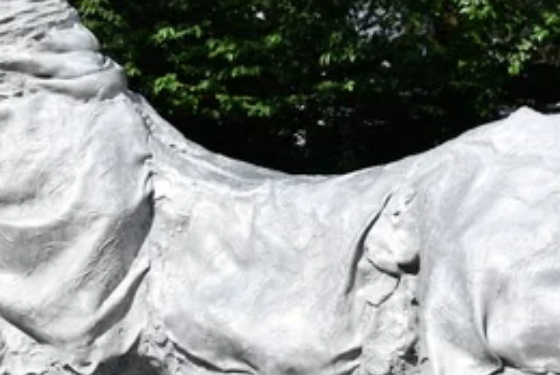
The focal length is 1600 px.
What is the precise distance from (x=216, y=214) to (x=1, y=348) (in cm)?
86

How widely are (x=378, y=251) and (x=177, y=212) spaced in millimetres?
723

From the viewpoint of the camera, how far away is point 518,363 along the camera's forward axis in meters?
4.77

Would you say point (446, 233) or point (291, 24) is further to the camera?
point (291, 24)

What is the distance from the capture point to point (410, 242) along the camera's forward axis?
505cm

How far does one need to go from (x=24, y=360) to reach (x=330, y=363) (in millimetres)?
1080

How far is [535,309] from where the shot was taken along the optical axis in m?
4.72

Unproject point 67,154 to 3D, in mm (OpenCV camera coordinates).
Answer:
(-711, -112, 5330)

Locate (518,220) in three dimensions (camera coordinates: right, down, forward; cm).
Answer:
(70, 10, 480)

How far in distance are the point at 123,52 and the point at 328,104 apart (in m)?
2.68

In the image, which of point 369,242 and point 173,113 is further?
point 173,113

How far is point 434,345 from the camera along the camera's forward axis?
192 inches

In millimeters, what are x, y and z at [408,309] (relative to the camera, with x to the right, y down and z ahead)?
(398, 379, 5052)

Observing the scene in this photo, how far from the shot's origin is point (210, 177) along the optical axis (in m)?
5.42

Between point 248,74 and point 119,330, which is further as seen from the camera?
point 248,74

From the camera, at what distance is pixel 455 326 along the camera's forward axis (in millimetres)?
4851

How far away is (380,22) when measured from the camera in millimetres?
16134

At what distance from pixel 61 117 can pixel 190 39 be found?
38.1ft

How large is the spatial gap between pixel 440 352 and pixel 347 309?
37 centimetres

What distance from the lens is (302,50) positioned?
16484mm

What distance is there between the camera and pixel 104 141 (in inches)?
212
